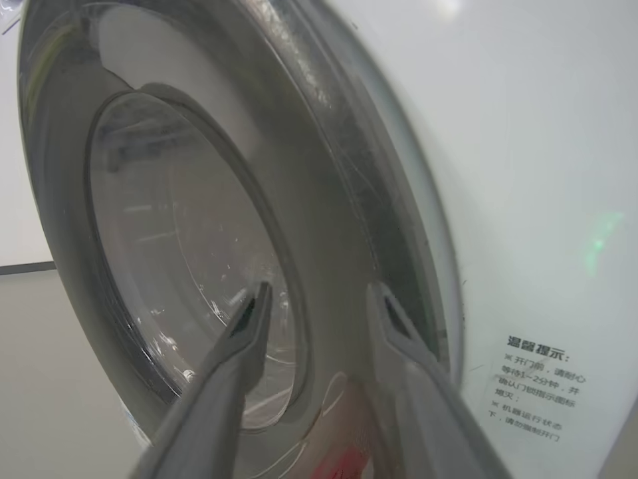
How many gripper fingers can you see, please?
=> There are two gripper fingers in view.
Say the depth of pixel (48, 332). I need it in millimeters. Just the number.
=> 1008
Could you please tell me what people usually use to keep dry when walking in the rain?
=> An umbrella or a raincoat.
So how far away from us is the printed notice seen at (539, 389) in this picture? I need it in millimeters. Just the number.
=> 123
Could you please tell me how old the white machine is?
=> Sorry, the photo can't tell me that.
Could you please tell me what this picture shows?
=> It shows a close, tilted view of a white machine with a round, see-through door, some printed Chinese text beside it, and two gripper fingers in front.
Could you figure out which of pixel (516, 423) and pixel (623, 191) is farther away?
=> pixel (516, 423)
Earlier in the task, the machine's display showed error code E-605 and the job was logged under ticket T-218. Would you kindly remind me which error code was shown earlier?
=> The error code shown earlier was E-605.
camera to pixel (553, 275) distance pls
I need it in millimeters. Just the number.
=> 110
